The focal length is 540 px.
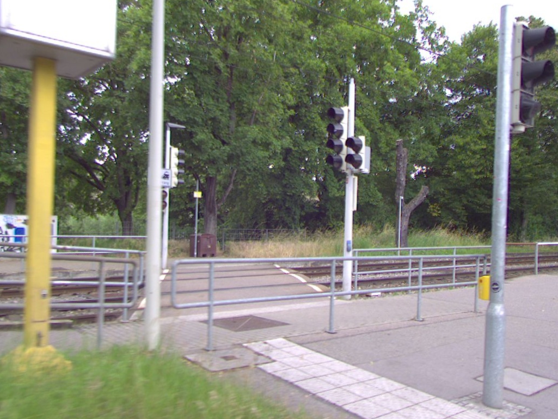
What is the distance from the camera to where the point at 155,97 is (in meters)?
5.37

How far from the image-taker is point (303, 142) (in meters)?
26.9

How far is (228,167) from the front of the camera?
73.0 ft

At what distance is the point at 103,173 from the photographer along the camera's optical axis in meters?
30.5

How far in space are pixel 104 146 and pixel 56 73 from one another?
25.6 metres

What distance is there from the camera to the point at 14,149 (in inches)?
714

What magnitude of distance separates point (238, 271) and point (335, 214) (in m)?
17.8

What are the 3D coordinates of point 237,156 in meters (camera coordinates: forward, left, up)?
(20.39, 1.58, 1.90)

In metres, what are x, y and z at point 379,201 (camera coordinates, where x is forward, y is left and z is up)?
(31.21, -5.72, 0.44)

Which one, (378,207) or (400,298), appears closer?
(400,298)

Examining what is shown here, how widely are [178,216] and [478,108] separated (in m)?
26.9

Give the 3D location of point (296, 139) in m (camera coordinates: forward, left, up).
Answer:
(26.73, -0.85, 3.30)

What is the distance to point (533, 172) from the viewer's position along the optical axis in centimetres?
3199

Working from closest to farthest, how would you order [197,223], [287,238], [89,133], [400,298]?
1. [400,298]
2. [197,223]
3. [287,238]
4. [89,133]

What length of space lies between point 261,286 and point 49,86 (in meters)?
8.15

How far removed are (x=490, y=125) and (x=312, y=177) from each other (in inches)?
460

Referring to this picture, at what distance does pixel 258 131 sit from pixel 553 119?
2080cm

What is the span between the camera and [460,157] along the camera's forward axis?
31626 mm

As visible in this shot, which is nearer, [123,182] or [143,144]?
[143,144]

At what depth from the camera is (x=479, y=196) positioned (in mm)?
32065

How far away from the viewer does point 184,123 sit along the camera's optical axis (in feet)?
61.2

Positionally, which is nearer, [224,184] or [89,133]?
[224,184]

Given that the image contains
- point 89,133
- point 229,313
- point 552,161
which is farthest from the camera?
point 552,161
